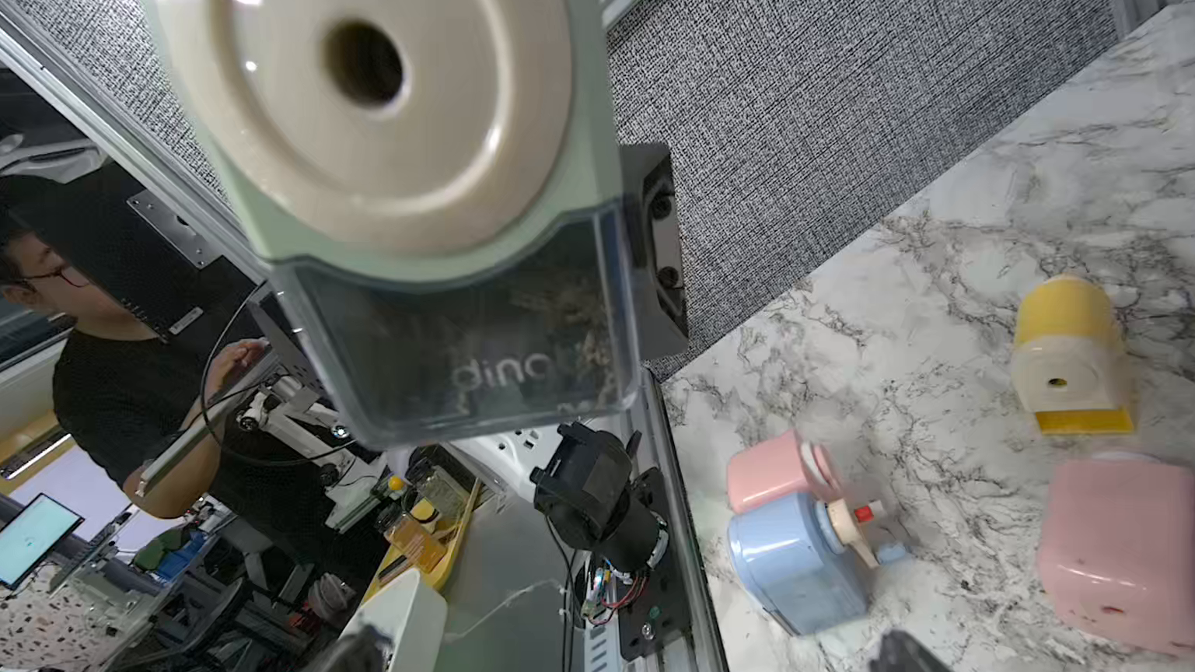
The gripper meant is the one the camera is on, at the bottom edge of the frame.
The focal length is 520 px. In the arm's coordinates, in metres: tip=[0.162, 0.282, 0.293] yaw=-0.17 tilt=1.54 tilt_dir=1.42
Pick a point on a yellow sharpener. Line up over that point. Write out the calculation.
Yellow sharpener: pixel (1071, 379)
Where the gripper would land: below the image
Gap right in the image ≈ 0.173 m
Gap up in the image ≈ 0.210 m
Image right, in the arm's axes = (cos(yaw), sin(yaw)) = (cos(-0.17), sin(-0.17)) = (0.986, -0.169)
Image up, in the arm's axes = (-sin(yaw), cos(yaw)) = (0.169, 0.986)
Move = gap right × image right + gap up × image up = 0.173 × (0.986, -0.169) + 0.210 × (0.169, 0.986) = (0.206, 0.178) m
New position = tip + move = (0.162, 0.282) + (0.206, 0.178) = (0.368, 0.460) m
Length of the move = √(0.206² + 0.178²) = 0.272 m
Already lined up (within 0.02 m)? 0.272 ≥ 0.02, so no
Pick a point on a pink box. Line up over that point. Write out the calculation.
Pink box: pixel (1128, 573)
Where the gripper would land: below the image
Gap right in the image ≈ 0.119 m
Gap up in the image ≈ 0.100 m
Image right, in the arm's axes = (cos(yaw), sin(yaw)) = (cos(-0.17), sin(-0.17)) = (0.986, -0.169)
Image up, in the arm's axes = (-sin(yaw), cos(yaw)) = (0.169, 0.986)
Move = gap right × image right + gap up × image up = 0.119 × (0.986, -0.169) + 0.100 × (0.169, 0.986) = (0.134, 0.078) m
New position = tip + move = (0.162, 0.282) + (0.134, 0.078) = (0.296, 0.360) m
Length of the move = √(0.134² + 0.078²) = 0.155 m
Already lined up (within 0.02 m)? 0.155 ≥ 0.02, so no
